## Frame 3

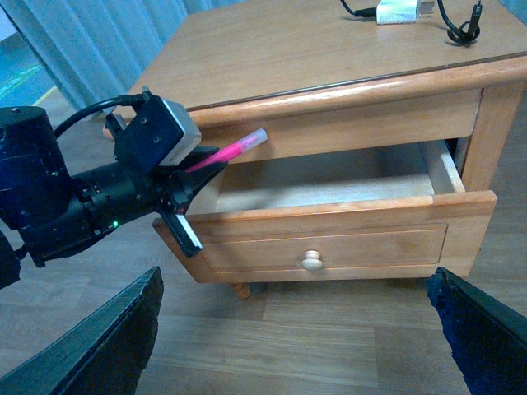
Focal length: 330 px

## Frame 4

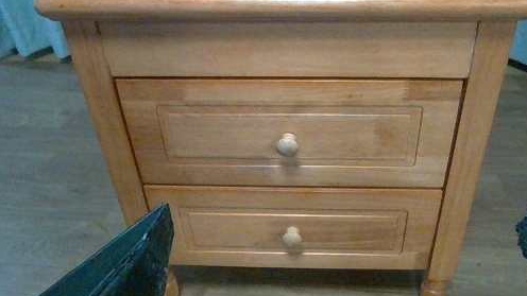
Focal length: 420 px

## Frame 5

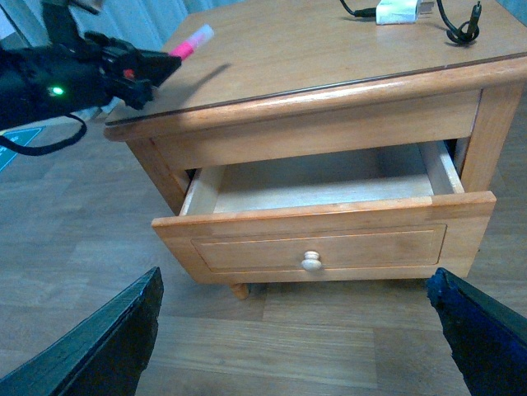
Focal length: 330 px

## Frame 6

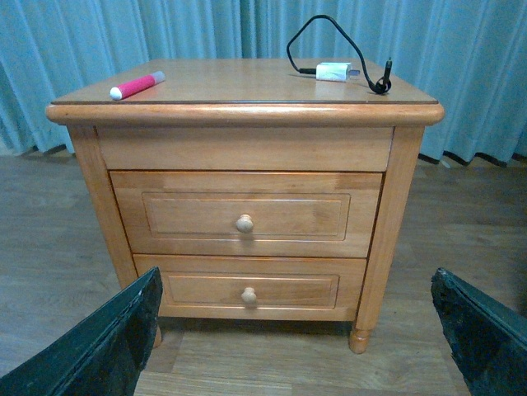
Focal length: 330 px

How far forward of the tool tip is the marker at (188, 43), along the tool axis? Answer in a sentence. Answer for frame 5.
Along the gripper's pointing direction, the marker at (188, 43) lies ahead of the fingertips by 325 mm.

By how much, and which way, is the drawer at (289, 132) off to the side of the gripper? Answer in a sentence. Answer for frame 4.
The TCP must translate sideways to align with the drawer at (289, 132), by 27 mm left.

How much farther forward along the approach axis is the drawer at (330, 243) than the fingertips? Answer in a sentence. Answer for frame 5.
Along the gripper's pointing direction, the drawer at (330, 243) lies ahead of the fingertips by 221 mm.

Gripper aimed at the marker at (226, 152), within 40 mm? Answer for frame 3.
no

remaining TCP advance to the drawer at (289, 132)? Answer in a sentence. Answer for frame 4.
The gripper's remaining advance to be level with the drawer at (289, 132) is 325 mm.

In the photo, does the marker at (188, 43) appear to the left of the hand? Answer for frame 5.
yes

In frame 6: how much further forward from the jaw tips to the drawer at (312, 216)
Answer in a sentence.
Along the tool axis, the drawer at (312, 216) sits beyond the tool tip by 319 mm.

